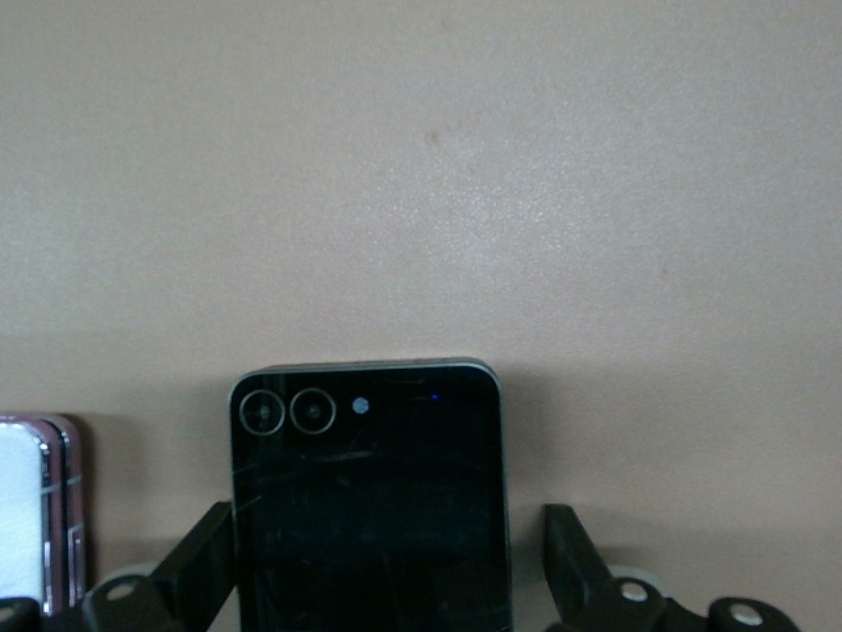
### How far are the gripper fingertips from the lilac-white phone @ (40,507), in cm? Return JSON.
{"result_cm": 9.7}

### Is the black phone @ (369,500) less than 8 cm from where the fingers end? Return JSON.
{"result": true}

